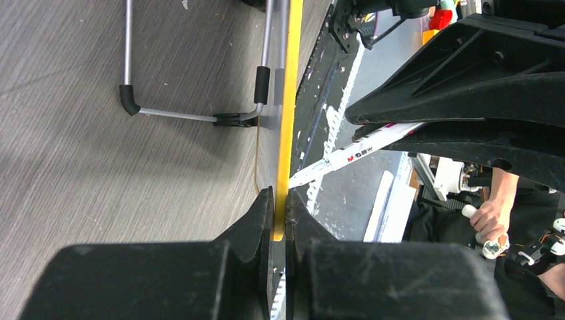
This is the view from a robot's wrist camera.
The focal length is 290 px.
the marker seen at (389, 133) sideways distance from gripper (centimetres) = right: 6
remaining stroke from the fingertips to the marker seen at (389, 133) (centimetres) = 3
